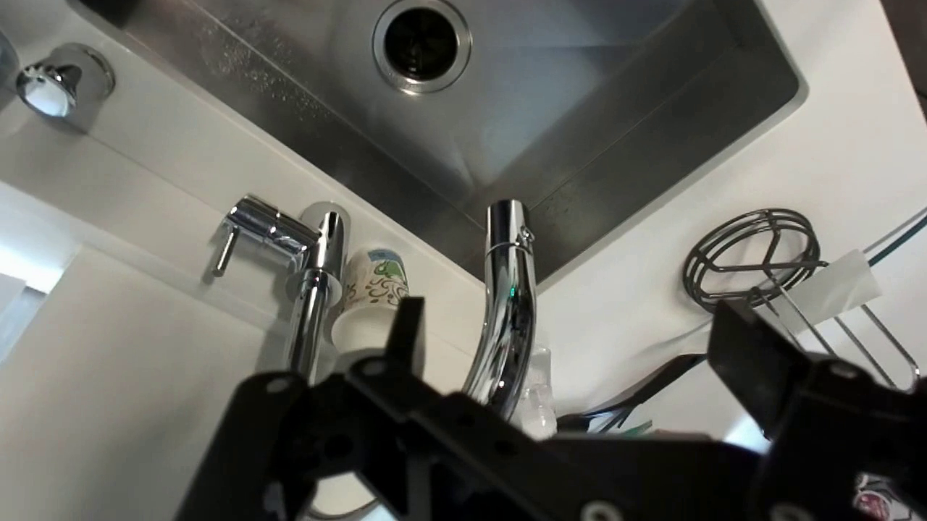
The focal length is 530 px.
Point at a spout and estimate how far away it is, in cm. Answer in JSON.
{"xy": [494, 382], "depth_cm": 26.9}
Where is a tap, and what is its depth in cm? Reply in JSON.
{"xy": [304, 241], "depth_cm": 50.9}
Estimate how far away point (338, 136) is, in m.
0.685
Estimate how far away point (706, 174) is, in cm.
62.7
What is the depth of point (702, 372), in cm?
83.3
